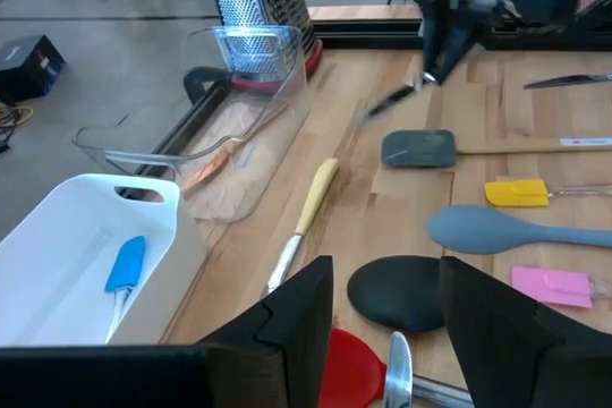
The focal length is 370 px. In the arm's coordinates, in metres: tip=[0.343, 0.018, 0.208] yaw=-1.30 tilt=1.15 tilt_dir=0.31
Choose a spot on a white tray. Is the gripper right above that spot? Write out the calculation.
White tray: at (56, 261)
Going straight down, the gripper lands: below the image
Error right in the image ≈ -0.313 m
Error up in the image ≈ 0.148 m
Image right, in the arm's axes = (cos(yaw), sin(yaw)) = (cos(-1.30), sin(-1.30)) = (0.267, -0.964)
Image up, in the arm's axes = (-sin(yaw), cos(yaw)) = (0.964, 0.267)
Move = error right × image right + error up × image up = -0.313 × (0.267, -0.964) + 0.148 × (0.964, 0.267) = (0.059, 0.341) m
New position = tip + move = (0.343, 0.018) + (0.059, 0.341) = (0.402, 0.359) m
Length of the move = √(0.059² + 0.341²) = 0.346 m
Lined up (within 0.02 m)? 0.346 ≥ 0.02, so no
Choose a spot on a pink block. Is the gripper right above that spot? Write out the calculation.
Pink block: at (551, 287)
Going straight down, the gripper lands: below the image
Error right in the image ≈ 0.139 m
Error up in the image ≈ 0.107 m
Image right, in the arm's axes = (cos(yaw), sin(yaw)) = (cos(-1.30), sin(-1.30)) = (0.267, -0.964)
Image up, in the arm's axes = (-sin(yaw), cos(yaw)) = (0.964, 0.267)
Move = error right × image right + error up × image up = 0.139 × (0.267, -0.964) + 0.107 × (0.964, 0.267) = (0.140, -0.105) m
New position = tip + move = (0.343, 0.018) + (0.140, -0.105) = (0.483, -0.087) m
Length of the move = √(0.140² + (-0.105)²) = 0.175 m
Lined up (within 0.02 m)? 0.175 ≥ 0.02, so no
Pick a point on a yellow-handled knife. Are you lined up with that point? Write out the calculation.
Yellow-handled knife: at (311, 198)
Going straight down, the gripper lands: below the image
Error right in the image ≈ -0.072 m
Error up in the image ≈ 0.226 m
Image right, in the arm's axes = (cos(yaw), sin(yaw)) = (cos(-1.30), sin(-1.30)) = (0.267, -0.964)
Image up, in the arm's axes = (-sin(yaw), cos(yaw)) = (0.964, 0.267)
Move = error right × image right + error up × image up = -0.072 × (0.267, -0.964) + 0.226 × (0.964, 0.267) = (0.199, 0.130) m
New position = tip + move = (0.343, 0.018) + (0.199, 0.130) = (0.542, 0.148) m
Length of the move = √(0.199² + 0.130²) = 0.238 m
Lined up (within 0.02 m)? 0.238 ≥ 0.02, so no
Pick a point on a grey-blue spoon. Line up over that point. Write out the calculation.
Grey-blue spoon: at (554, 231)
Going straight down, the gripper lands: below the image
Error right in the image ≈ 0.160 m
Error up in the image ≈ 0.163 m
Image right, in the arm's axes = (cos(yaw), sin(yaw)) = (cos(-1.30), sin(-1.30)) = (0.267, -0.964)
Image up, in the arm's axes = (-sin(yaw), cos(yaw)) = (0.964, 0.267)
Move = error right × image right + error up × image up = 0.160 × (0.267, -0.964) + 0.163 × (0.964, 0.267) = (0.200, -0.111) m
New position = tip + move = (0.343, 0.018) + (0.200, -0.111) = (0.543, -0.093) m
Length of the move = √(0.200² + (-0.111)²) = 0.229 m
Lined up to begin with (within 0.02 m)? 0.229 ≥ 0.02, so no
